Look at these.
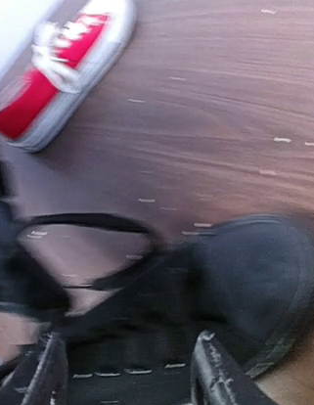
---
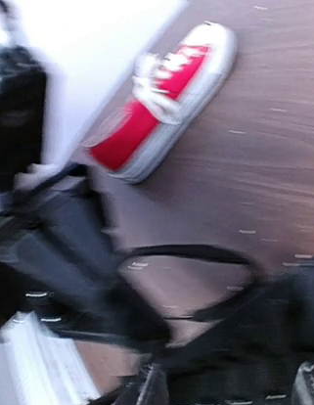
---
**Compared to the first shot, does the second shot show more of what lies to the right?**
no

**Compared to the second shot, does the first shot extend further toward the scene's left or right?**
right

